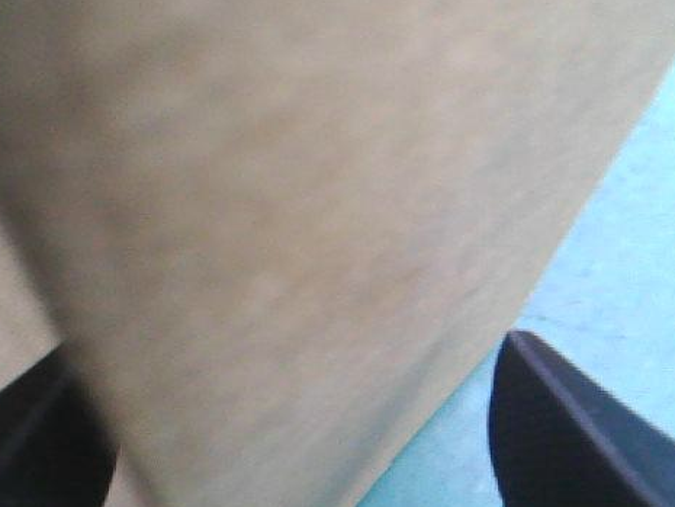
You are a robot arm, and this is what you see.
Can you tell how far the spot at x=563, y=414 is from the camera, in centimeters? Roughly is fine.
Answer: 10
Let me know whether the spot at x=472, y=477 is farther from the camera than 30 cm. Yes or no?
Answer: No
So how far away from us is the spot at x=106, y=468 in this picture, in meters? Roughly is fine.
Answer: 0.11
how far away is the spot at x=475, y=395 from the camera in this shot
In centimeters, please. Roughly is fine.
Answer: 21
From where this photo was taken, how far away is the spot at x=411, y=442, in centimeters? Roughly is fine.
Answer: 21
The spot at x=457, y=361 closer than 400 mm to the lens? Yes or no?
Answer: Yes
